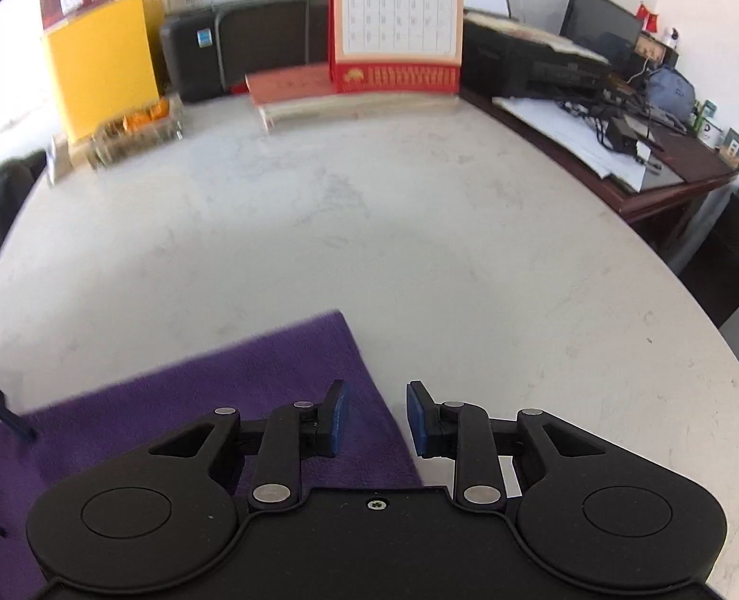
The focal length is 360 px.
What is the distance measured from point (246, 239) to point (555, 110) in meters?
0.651

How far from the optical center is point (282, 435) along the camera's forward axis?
0.076 metres

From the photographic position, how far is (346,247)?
0.871ft

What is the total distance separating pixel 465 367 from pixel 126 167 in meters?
0.459

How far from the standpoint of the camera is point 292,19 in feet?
1.414

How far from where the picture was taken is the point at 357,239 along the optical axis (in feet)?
0.890

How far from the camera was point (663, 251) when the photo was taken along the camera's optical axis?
1.142 meters

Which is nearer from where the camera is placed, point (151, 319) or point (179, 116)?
point (151, 319)

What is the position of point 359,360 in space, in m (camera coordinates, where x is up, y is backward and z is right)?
(-0.034, -0.199, -0.005)

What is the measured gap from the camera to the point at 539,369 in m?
0.202

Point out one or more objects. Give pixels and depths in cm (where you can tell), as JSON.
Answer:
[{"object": "brown desk", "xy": [657, 150], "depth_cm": 57.5}, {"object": "yellow box", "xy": [104, 59]}, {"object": "black printer", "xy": [228, 45], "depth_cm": 42.8}, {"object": "red-based desk calendar", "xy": [395, 41], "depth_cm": 37.6}]

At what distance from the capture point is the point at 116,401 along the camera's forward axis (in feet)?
0.548

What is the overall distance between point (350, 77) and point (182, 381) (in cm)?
41.1

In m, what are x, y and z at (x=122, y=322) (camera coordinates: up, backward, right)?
(-0.015, -0.212, -0.177)

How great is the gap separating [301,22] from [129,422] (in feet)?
1.922

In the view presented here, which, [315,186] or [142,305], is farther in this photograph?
[315,186]

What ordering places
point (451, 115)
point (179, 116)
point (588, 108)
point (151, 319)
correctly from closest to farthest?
1. point (151, 319)
2. point (179, 116)
3. point (451, 115)
4. point (588, 108)

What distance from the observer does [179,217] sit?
11.36 inches
